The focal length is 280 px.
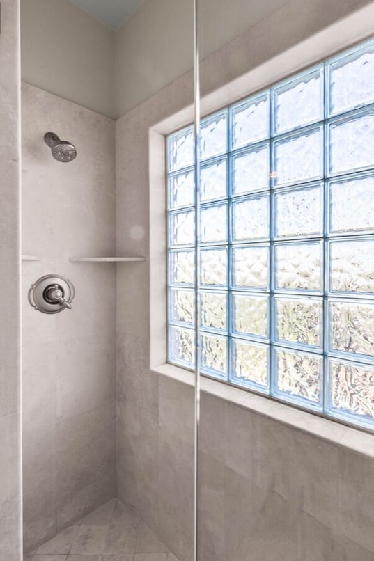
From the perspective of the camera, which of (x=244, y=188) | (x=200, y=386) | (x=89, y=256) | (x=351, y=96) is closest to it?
(x=351, y=96)

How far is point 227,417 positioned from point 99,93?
37.8 inches

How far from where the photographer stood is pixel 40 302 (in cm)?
82

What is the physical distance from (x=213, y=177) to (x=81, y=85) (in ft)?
1.75

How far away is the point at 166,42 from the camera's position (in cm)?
87

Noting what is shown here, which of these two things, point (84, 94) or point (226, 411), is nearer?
point (226, 411)

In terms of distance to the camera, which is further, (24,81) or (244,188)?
(24,81)

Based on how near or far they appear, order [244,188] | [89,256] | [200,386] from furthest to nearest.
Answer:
[89,256], [200,386], [244,188]

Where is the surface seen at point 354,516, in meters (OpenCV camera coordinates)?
(0.26, 0.37, 0.44)

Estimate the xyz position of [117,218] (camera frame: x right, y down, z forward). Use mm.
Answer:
(-217, -199, 887)

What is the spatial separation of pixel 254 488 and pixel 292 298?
38 centimetres

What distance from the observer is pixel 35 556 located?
34.2 inches

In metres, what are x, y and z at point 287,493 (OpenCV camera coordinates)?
(0.18, 0.38, 0.51)

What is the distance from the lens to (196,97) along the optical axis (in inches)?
26.6

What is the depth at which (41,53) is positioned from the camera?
0.76 m

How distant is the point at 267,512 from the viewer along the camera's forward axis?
1.77 ft

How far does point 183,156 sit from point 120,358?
0.69m

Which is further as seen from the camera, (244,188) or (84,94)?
(84,94)

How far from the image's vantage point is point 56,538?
897 mm

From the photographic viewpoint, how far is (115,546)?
0.95 m

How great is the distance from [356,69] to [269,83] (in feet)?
0.47

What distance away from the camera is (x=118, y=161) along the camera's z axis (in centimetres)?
88

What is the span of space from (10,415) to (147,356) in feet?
1.44
